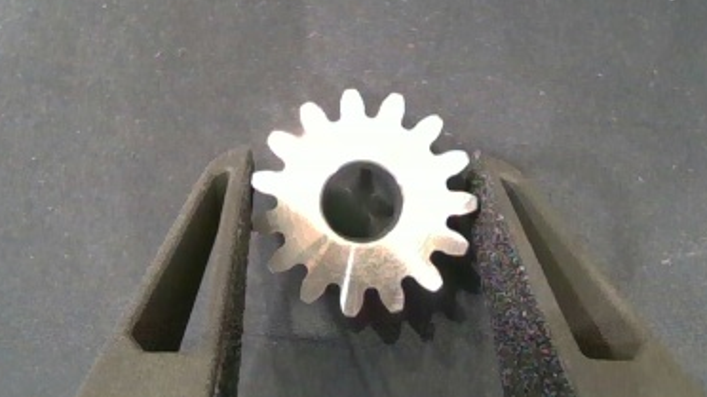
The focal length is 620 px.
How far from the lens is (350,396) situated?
0.461 feet

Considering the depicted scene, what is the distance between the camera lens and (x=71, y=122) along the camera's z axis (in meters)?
0.138

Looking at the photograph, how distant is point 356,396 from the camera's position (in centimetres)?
14.0

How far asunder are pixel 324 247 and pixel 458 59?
60 millimetres

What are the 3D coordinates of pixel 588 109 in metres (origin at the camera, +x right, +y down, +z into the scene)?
(0.053, -0.020, 0.143)

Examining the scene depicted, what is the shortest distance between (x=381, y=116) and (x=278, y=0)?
0.049 meters

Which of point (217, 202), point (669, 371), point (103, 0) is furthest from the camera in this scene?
point (103, 0)

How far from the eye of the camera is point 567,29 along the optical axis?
0.468ft

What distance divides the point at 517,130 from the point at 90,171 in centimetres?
9.8

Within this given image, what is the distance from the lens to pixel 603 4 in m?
0.143

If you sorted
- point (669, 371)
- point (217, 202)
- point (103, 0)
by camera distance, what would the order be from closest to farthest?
point (669, 371)
point (217, 202)
point (103, 0)

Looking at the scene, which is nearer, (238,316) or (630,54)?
(238,316)

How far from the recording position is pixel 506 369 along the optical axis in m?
0.102

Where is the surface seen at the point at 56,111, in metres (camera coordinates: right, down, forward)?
(-0.069, -0.020, 0.138)

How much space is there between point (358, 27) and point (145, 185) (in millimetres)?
61

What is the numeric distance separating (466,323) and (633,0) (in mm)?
82

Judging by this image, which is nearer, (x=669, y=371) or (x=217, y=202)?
(x=669, y=371)

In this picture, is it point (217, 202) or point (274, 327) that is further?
point (274, 327)

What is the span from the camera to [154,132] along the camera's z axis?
0.139m

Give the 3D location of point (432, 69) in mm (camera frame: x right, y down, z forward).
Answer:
(18, -29, 141)

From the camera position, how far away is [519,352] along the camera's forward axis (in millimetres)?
95

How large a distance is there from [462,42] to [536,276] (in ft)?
0.224

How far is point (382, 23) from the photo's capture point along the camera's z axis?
14.1cm
